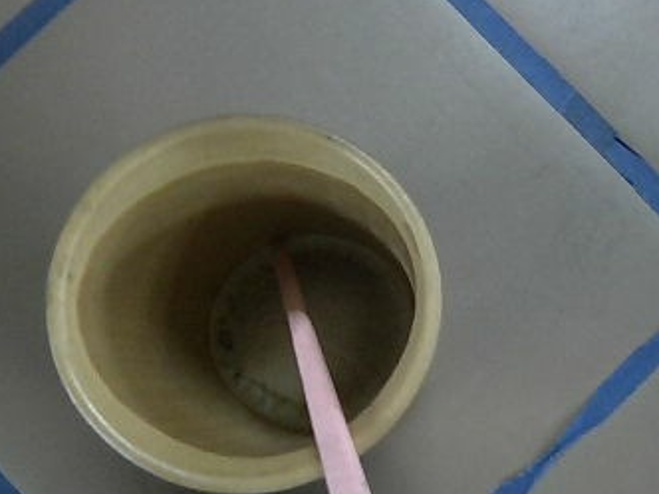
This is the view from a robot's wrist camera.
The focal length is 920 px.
[request] Compute the depth of the surface at (578, 306) in camera coordinates. Use cm. Answer in a sentence.
[reply] From where the picture was taken, the surface at (578, 306) is about 32cm away.
[request] Can you tell if the surface at (151, 318) is closer to the camera than the surface at (419, 278)? Yes or no?
[reply] No
[request] Find the real distance, not the image one, between the surface at (578, 306) and the surface at (419, 278). Use cm. Answer in a sentence.
[reply] Measured in 3D, the distance from the surface at (578, 306) to the surface at (419, 278) is 14cm.
[request] The surface at (314, 201) and the surface at (52, 30): which of them is farther from the lens? Answer in a sentence.
[reply] Of the surface at (314, 201) and the surface at (52, 30), the more remote from the camera is the surface at (52, 30).
[request] Estimate the distance that separates the surface at (654, 181) and the surface at (314, 201). Use cm. Answer in a sentence.
[reply] The 3D distance between the surface at (654, 181) and the surface at (314, 201) comes to 14cm.
[request] Give me the difference in range between the surface at (654, 181) and the surface at (141, 366), the first being farther. Use cm. Answer in a sentence.
[reply] The distance from the camera to the surface at (654, 181) minus the distance to the surface at (141, 366) comes out to 8cm.
